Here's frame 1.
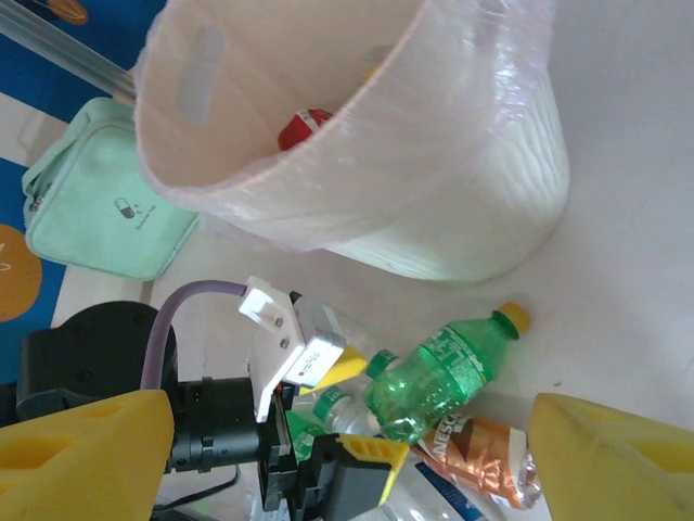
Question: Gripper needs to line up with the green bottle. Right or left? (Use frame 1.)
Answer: right

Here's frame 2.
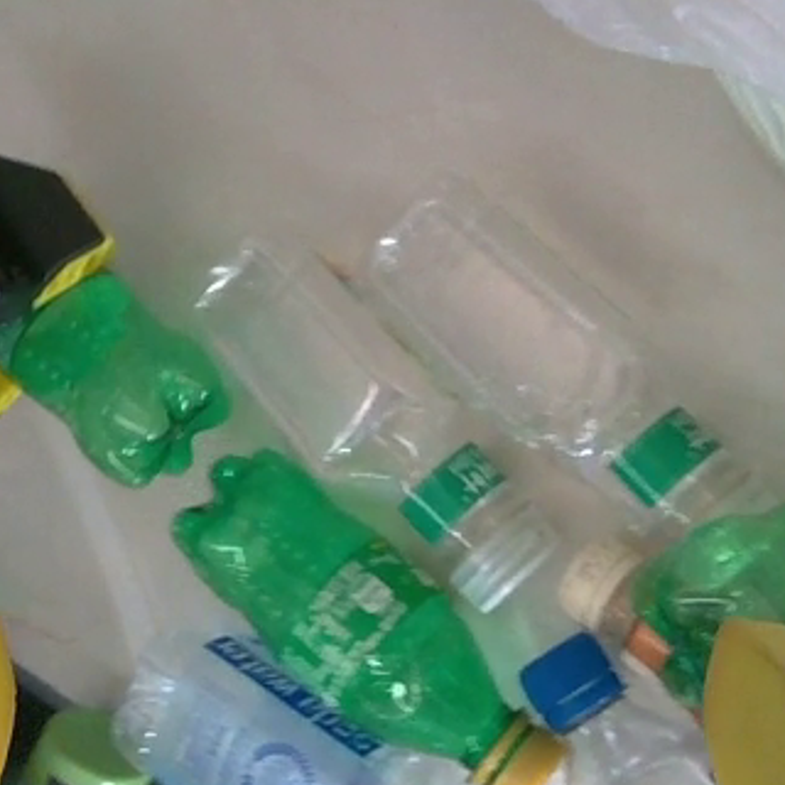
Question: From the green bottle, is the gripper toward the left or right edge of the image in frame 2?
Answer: right

